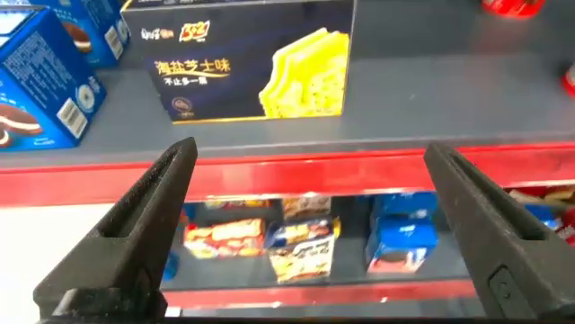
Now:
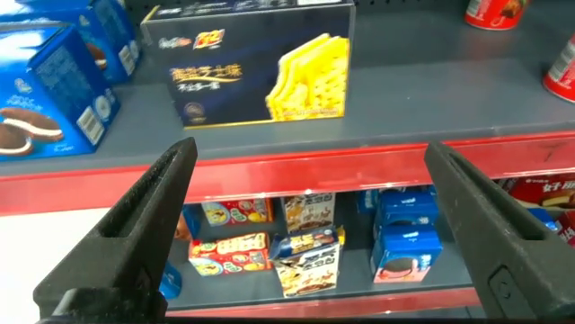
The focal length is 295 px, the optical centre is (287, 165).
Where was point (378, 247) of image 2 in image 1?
[374, 239]
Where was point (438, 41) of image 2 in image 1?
[450, 30]
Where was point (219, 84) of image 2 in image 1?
[207, 79]
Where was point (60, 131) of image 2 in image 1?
[39, 126]
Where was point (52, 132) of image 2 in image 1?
[30, 126]
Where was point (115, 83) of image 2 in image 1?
[101, 67]
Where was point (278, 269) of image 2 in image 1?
[273, 258]
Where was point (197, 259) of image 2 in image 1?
[192, 243]
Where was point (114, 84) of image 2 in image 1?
[99, 68]
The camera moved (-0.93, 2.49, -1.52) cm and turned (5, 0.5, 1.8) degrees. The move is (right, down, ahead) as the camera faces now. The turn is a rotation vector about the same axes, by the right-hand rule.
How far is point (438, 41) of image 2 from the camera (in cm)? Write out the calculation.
In image 1: (450, 30)
Lens distortion: small
Corrected for the turn = (450, 30) rotated by (-5, -0.5, -1.8) degrees = (437, 56)
Parallax in y = 56 - 41 = 15 px
Pixels from centre = 56 - 165 = -109 px
Depth = (focal length * move down - pixels from centre * move ahead) / parallax = (295 * 2.49 - (-109) * (-1.52)) / 15 = (734.55 - 165.68) / 15 = 568.87 / 15 = 37.9 cm
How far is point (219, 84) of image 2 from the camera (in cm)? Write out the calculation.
In image 1: (207, 79)
Lens distortion: small
Corrected for the turn = (207, 79) rotated by (-5, -0.5, -1.8) degrees = (204, 109)
Parallax in y = 109 - 84 = 25 px
Pixels from centre = 109 - 165 = -56 px
Depth = (focal length * move down - pixels from centre * move ahead) / parallax = (295 * 2.49 - (-56) * (-1.52)) / 25 = (734.55 - 85.12) / 25 = 649.43 / 25 = 26.0 cm
